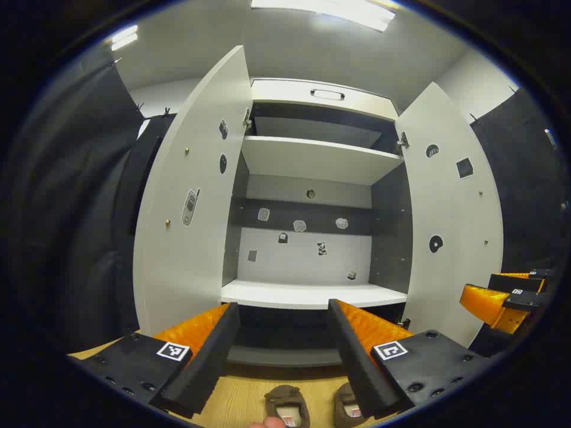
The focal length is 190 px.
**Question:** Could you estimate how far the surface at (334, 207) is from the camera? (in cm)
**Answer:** Roughly 73 centimetres.

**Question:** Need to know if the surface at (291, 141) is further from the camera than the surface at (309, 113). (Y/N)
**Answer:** N.

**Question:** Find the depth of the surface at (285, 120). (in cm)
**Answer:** Roughly 66 centimetres.

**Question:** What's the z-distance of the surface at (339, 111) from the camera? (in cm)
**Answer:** Roughly 57 centimetres.

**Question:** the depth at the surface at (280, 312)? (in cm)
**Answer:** Roughly 65 centimetres.

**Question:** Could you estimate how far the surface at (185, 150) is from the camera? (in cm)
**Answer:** Roughly 20 centimetres.

